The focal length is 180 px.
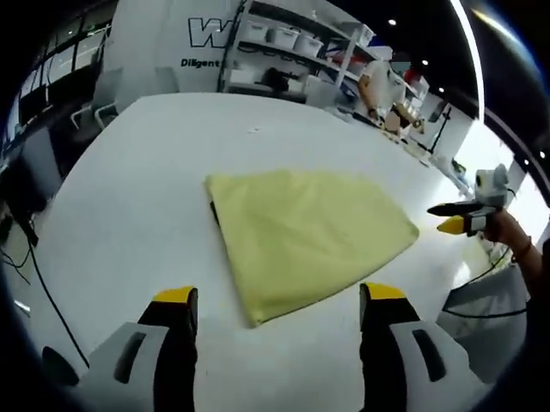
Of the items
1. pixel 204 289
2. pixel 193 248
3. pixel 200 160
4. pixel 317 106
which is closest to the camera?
pixel 204 289

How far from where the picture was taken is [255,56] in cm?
189.1

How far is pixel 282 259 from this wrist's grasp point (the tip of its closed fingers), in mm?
78

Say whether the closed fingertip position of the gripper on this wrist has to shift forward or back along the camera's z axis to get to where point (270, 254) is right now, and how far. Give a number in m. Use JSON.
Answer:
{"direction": "forward", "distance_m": 0.078}

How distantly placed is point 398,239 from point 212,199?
323 millimetres

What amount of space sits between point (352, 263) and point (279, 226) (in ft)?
0.363

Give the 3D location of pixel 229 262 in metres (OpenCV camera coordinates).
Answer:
(-0.054, 0.060, 0.184)

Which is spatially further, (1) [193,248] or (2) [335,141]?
(2) [335,141]

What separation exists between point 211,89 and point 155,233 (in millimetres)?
2553

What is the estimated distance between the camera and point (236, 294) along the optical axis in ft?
0.522

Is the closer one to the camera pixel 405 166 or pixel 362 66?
pixel 405 166

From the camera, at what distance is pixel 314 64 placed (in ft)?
7.496

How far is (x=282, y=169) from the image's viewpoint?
13.54 inches

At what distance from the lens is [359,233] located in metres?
0.267

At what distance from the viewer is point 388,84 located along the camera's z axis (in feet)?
3.754

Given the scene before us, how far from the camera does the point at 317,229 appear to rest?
25.0 cm

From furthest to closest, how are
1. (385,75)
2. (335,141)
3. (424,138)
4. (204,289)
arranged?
(424,138)
(385,75)
(335,141)
(204,289)

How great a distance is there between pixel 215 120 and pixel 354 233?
1.556ft

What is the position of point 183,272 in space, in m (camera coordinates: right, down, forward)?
(-0.097, 0.068, 0.158)

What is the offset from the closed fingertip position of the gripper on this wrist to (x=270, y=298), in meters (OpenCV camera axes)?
(-0.006, 0.041, 0.040)

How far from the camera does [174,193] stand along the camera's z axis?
23.2 centimetres

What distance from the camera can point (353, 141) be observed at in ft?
2.271

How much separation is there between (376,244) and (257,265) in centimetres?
19.5

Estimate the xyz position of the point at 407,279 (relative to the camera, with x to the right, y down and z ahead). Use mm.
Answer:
(204, 117, 219)

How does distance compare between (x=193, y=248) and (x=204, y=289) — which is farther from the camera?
(x=193, y=248)

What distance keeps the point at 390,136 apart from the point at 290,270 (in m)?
1.659

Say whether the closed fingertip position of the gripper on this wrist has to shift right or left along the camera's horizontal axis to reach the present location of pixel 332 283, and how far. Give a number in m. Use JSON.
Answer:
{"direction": "right", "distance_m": 0.064}
